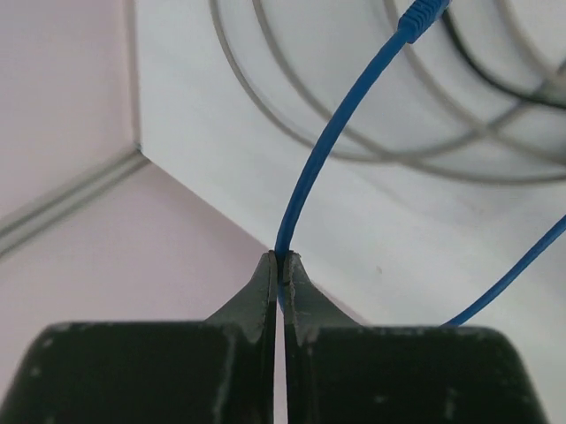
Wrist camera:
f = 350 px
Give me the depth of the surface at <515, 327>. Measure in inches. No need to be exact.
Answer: 14
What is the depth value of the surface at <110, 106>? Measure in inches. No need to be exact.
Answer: 18
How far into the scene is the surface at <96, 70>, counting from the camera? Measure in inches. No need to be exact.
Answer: 16
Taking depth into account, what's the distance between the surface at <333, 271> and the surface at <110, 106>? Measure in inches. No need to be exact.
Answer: 15
